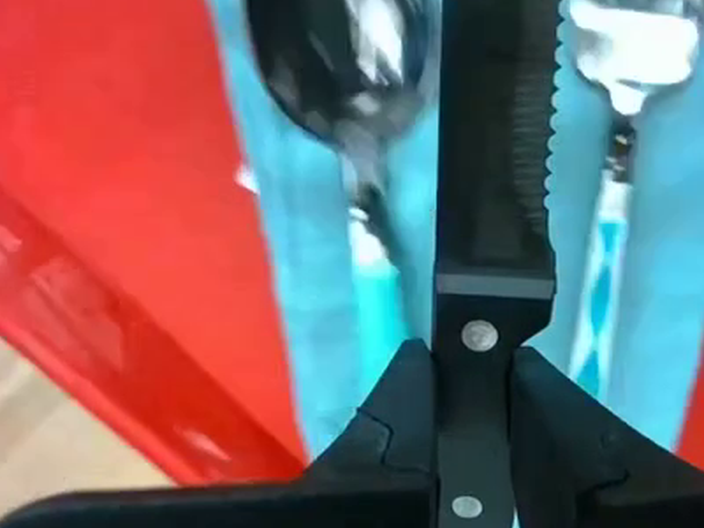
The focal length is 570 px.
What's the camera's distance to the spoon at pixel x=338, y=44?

It's about 12.6 cm away.

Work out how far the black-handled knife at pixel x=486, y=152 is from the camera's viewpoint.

The camera is 9.1 cm from the black-handled knife at pixel x=486, y=152.

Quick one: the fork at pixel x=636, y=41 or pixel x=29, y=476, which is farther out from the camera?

My answer is pixel x=29, y=476.

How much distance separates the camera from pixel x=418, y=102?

It's 12.8 cm away.

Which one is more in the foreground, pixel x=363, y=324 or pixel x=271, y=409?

Pixel x=363, y=324 is nearer.

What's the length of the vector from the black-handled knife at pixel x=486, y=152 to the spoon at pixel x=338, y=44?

Close to 5.1 cm.

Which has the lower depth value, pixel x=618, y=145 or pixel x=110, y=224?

It's pixel x=618, y=145.

